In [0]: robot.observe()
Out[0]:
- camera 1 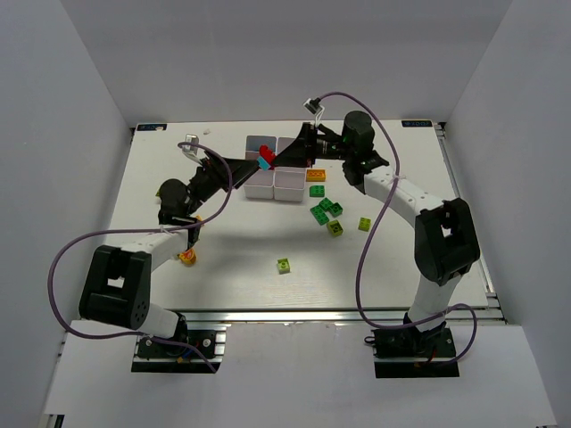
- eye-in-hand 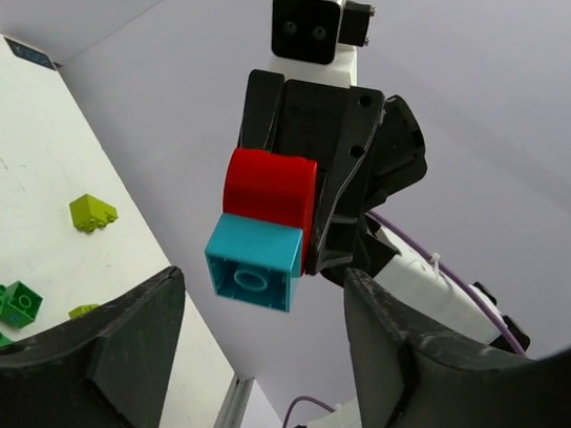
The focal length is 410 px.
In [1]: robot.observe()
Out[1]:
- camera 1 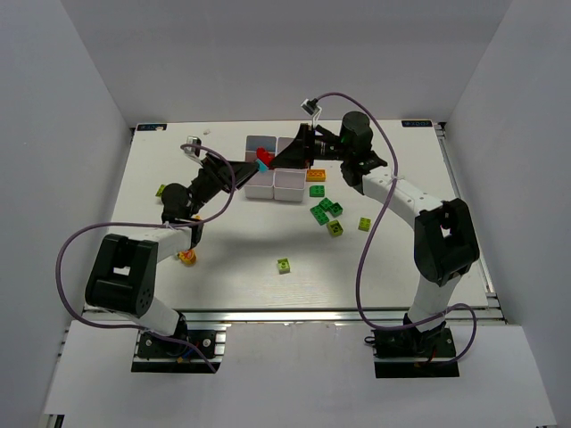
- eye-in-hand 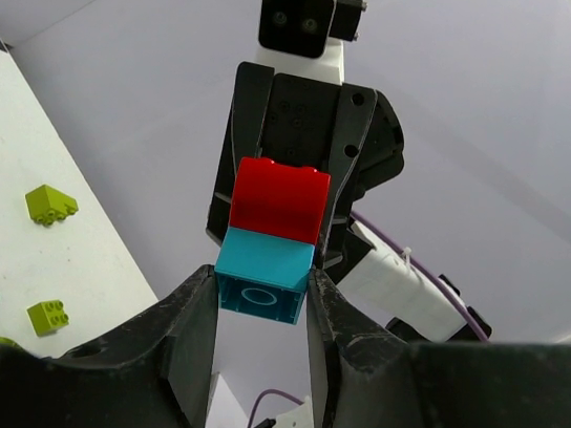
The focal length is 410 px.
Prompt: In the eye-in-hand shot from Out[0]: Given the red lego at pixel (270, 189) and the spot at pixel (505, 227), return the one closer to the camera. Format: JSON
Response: {"estimate": "red lego at pixel (270, 189)"}

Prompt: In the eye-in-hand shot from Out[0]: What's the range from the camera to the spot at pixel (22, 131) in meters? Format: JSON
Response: {"estimate_m": 0.564}

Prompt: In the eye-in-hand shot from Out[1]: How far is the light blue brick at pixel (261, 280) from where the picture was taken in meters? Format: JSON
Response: {"estimate_m": 0.135}

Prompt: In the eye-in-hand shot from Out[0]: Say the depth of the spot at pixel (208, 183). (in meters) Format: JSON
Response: {"estimate_m": 0.827}

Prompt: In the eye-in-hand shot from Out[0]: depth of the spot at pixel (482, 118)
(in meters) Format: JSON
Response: {"estimate_m": 0.755}

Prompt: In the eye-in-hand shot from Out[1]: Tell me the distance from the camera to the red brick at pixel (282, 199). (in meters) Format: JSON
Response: {"estimate_m": 0.142}

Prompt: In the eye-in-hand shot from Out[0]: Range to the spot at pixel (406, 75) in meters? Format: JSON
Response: {"estimate_m": 0.757}

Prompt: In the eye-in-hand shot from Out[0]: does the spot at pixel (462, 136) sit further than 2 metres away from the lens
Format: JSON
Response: {"estimate": false}

